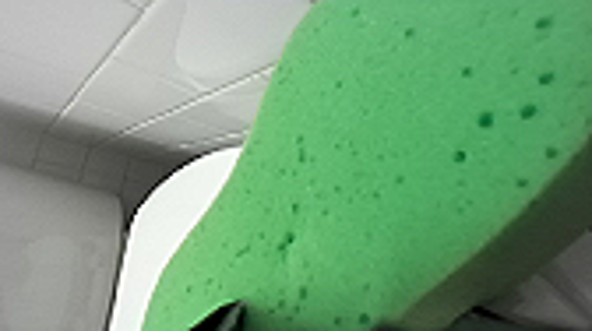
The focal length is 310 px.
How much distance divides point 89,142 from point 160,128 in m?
0.243

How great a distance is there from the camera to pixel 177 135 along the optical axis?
408 millimetres

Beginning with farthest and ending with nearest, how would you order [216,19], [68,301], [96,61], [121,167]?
[121,167] → [68,301] → [96,61] → [216,19]

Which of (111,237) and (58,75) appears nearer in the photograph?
(58,75)

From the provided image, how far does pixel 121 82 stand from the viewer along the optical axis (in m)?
0.272

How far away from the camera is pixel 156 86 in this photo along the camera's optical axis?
26.8 centimetres

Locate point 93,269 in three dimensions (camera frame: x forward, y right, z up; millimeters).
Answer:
(445, -282, -147)

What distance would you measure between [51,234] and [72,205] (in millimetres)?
51

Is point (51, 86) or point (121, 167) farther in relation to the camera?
point (121, 167)

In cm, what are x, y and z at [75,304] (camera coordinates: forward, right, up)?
(42.3, -29.3, -18.9)

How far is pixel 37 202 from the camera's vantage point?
43.6 centimetres

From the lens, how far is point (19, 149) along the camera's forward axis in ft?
1.737

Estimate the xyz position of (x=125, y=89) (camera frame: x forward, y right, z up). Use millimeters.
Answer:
(285, -151, 73)

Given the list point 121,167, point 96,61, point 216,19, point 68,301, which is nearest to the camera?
point 216,19

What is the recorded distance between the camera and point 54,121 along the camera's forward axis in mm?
437

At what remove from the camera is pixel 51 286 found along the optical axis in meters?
0.410

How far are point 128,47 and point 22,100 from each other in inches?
10.16

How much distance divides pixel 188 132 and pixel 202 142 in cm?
4.3

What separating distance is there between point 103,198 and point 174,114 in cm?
27.6

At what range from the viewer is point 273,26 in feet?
0.558

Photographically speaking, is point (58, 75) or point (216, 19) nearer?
point (216, 19)

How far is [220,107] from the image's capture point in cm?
29.4

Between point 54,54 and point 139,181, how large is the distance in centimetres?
42.5
